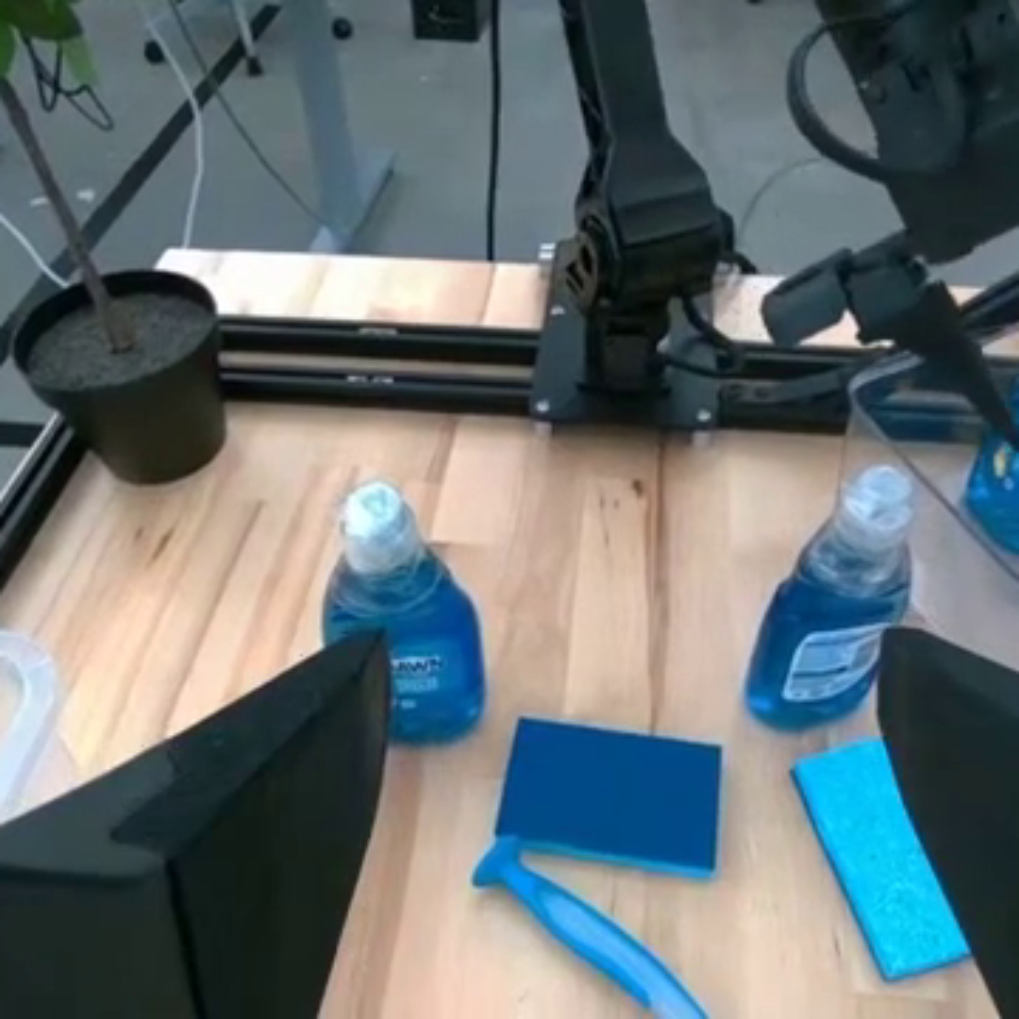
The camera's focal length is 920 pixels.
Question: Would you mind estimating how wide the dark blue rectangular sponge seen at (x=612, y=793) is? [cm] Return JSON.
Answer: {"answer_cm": 6.1}

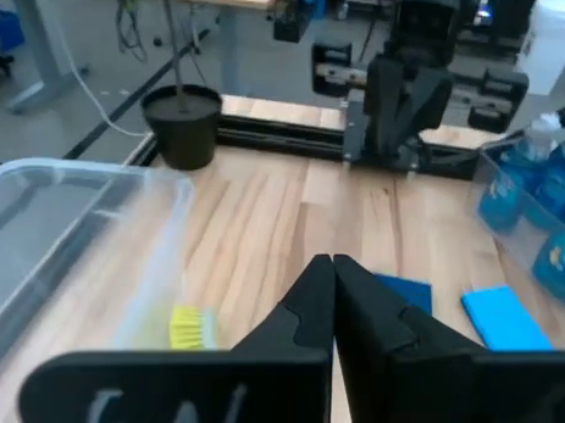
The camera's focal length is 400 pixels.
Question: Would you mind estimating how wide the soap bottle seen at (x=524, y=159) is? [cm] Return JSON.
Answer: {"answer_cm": 5.6}

